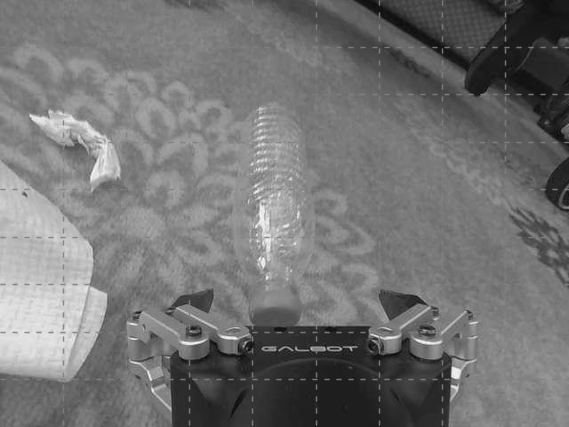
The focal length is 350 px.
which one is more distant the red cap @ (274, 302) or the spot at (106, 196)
the spot at (106, 196)
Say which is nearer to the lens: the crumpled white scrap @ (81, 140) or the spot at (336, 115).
the crumpled white scrap @ (81, 140)
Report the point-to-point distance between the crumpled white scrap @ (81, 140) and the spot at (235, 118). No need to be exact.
about 7 inches
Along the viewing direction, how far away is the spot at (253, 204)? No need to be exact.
about 10 inches
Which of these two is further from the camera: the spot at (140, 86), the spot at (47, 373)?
the spot at (140, 86)
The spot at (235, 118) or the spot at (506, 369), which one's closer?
the spot at (506, 369)
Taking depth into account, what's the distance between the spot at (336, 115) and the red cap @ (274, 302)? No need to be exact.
about 16 inches
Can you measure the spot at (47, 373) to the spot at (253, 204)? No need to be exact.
about 6 inches
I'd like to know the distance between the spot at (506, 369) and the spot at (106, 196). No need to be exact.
about 15 inches
